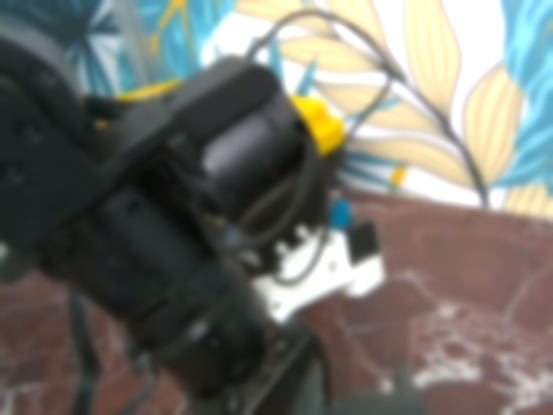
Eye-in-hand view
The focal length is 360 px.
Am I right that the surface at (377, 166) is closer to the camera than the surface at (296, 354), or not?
no
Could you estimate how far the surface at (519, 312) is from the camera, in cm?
34.6 cm
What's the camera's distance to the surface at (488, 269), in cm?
40.1 cm
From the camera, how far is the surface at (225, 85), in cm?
16.5 cm
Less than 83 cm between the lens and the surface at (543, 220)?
yes
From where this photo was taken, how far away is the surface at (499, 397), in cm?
28.9 cm
